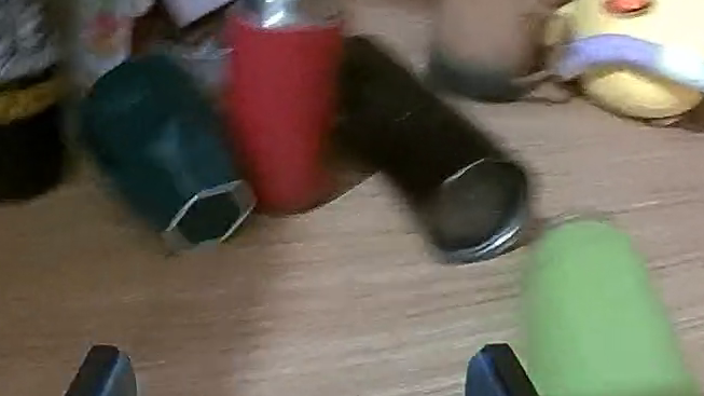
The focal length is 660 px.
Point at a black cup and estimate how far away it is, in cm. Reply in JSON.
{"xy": [433, 163], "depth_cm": 32.2}
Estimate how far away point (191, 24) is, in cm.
44.2
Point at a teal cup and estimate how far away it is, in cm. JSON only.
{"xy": [163, 151], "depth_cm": 30.9}
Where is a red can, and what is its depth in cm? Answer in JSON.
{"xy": [283, 96], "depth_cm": 32.6}
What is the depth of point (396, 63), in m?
0.427
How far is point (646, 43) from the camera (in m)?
0.466
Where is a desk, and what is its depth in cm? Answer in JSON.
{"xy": [283, 312], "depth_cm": 29.4}
